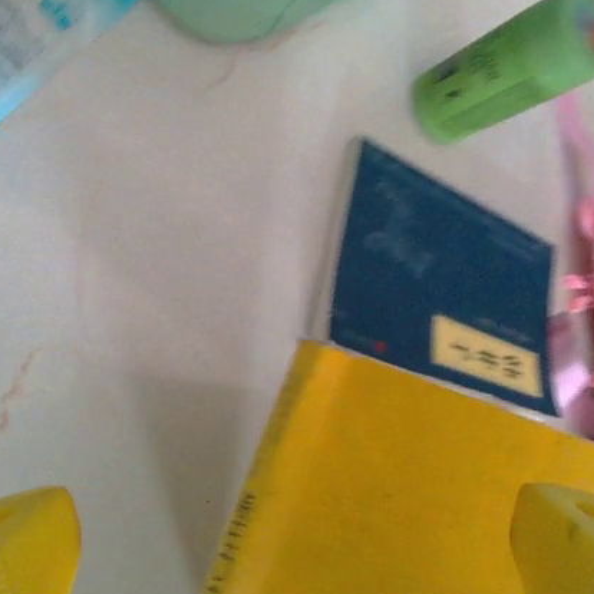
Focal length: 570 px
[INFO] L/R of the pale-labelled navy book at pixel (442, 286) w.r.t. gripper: right
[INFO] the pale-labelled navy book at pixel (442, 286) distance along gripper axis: 24.7 cm
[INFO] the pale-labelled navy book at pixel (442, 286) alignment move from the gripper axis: right by 9.2 cm / down by 7.4 cm
